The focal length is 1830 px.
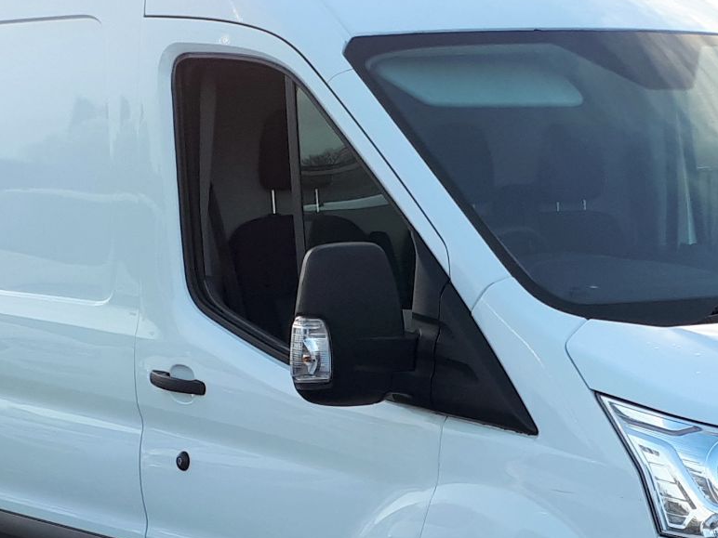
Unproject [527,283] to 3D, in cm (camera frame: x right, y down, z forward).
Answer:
(36, 3, 389)

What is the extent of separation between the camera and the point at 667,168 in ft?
14.2

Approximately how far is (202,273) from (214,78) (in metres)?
0.50

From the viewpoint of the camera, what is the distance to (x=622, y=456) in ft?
11.6

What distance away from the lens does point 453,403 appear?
388 centimetres

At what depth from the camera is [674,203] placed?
426 cm

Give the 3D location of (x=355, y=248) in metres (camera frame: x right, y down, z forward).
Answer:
(-0.01, -0.04, 3.86)

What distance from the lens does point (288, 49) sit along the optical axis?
4439 millimetres

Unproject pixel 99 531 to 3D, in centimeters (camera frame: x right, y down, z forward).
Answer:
(-71, 72, 498)

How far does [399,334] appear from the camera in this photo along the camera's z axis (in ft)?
12.9

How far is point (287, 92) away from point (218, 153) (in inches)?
12.6

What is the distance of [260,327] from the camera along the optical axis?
4.48 metres

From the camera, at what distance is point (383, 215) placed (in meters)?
4.22

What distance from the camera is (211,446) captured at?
4.55 m
